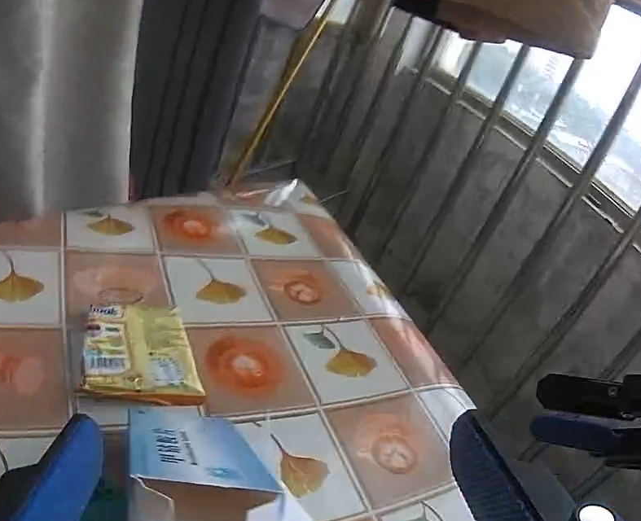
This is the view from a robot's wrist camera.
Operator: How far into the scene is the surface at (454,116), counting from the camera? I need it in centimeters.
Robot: 127.6 cm
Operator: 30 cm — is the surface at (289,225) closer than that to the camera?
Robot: nope
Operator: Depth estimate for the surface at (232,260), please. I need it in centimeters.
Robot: 51.7 cm
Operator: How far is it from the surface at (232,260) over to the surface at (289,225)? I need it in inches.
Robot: 4.8 in
